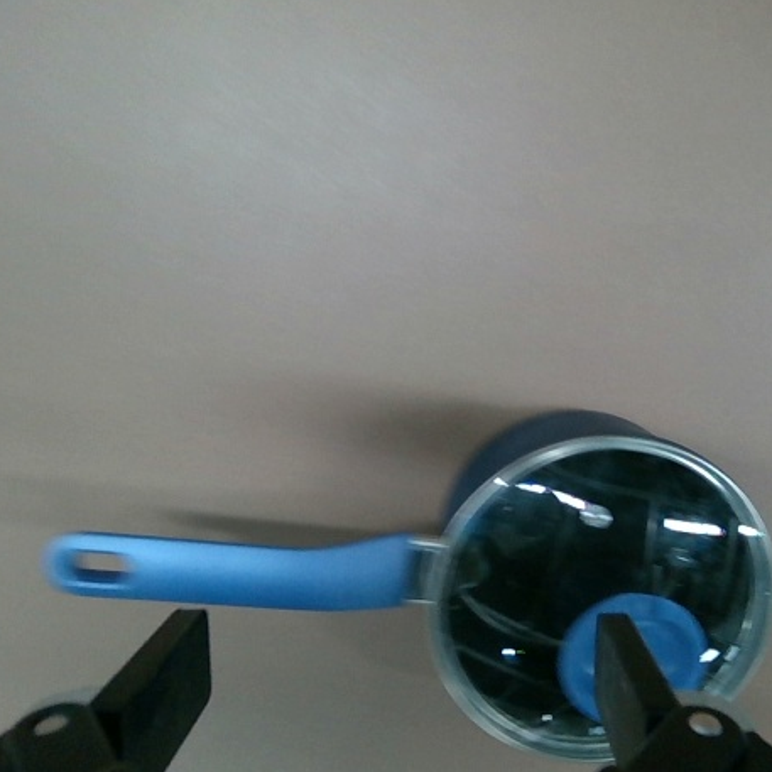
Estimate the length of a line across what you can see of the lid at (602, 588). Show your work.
Physical size ≈ 16.9 cm
Edge pixels: (441, 672), (753, 511)
Size in the image = sqrt((753 - 441)^2 + (672 - 511)^2) = 351 px
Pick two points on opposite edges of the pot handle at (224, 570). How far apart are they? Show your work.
Physical size ≈ 16.4 cm
Edge pixels: (44, 570), (414, 572)
Size in the image = sqrt((414 - 44)^2 + (572 - 570)^2) = 370 px
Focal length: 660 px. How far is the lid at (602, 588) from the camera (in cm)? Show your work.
Depth = focal length * physical size / size in the image = 660 * 16.9 / 351 = 31.8 cm
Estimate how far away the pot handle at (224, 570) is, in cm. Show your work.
Depth = focal length * physical size / size in the image = 660 * 16.4 / 370 = 29.3 cm
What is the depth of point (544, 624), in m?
0.309
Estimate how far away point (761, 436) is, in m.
0.408
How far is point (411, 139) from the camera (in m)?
0.364
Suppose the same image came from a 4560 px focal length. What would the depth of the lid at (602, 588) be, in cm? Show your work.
Depth = focal length * physical size / size in the image = 4560 * 16.9 / 351 = 219.6 cm
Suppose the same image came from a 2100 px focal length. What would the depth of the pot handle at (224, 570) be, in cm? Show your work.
Depth = focal length * physical size / size in the image = 2100 * 16.4 / 370 = 93.1 cm
